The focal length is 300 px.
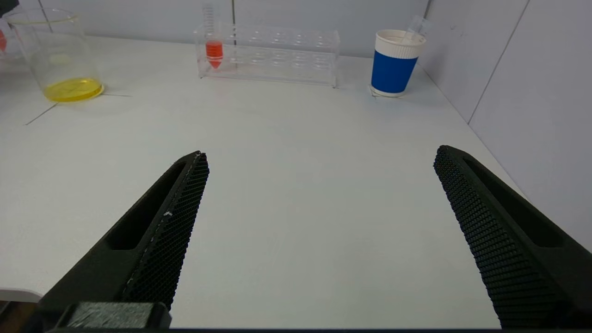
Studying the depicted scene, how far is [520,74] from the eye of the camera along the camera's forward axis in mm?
355

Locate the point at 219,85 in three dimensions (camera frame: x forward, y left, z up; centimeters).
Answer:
(49.7, 12.9, 14.0)

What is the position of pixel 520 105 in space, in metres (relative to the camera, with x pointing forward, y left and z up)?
(0.352, -0.261, 0.077)

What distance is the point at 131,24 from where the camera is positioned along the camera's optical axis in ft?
2.101

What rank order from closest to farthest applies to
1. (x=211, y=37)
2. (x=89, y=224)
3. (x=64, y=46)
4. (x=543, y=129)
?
(x=89, y=224)
(x=543, y=129)
(x=64, y=46)
(x=211, y=37)

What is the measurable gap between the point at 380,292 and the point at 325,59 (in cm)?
48.3

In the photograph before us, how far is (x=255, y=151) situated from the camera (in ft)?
1.184

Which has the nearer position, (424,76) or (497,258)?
(497,258)

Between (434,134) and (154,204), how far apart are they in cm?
40.7

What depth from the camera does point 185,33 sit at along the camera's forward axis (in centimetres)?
65.0

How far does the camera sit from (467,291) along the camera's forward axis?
236 millimetres

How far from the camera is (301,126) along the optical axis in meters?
0.414

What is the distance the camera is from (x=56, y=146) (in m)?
0.342

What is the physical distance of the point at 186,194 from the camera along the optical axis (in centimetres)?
10.6

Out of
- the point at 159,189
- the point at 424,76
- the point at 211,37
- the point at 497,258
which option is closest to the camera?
the point at 497,258

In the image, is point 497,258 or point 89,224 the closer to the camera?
point 497,258

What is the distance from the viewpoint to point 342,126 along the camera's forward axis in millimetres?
420

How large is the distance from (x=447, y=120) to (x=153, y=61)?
0.526 meters

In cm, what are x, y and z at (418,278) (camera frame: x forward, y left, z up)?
(24.2, -9.7, -8.7)

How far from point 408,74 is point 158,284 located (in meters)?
0.496

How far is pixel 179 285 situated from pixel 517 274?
0.213 m

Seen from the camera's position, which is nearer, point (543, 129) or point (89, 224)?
point (89, 224)

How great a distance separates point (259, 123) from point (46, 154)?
24.4cm
